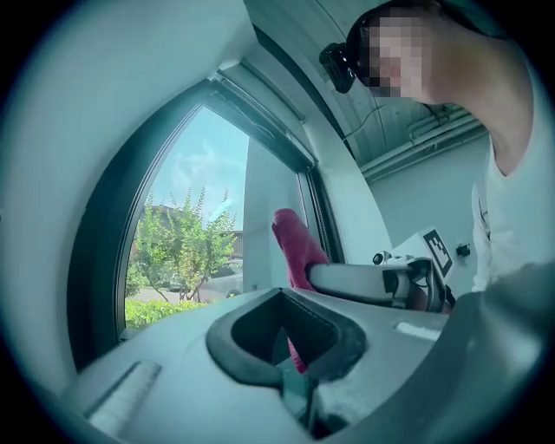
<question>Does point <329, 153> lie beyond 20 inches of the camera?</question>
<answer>Yes.</answer>
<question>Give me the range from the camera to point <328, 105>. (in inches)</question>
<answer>Roughly 40 inches.</answer>
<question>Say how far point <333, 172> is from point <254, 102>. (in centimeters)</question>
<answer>Roughly 57 centimeters.</answer>
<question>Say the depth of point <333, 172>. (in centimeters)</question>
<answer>Roughly 74 centimeters.</answer>
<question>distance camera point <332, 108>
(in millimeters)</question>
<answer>Roughly 1044 millimeters.</answer>
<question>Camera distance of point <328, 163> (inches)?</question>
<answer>Roughly 31 inches.</answer>
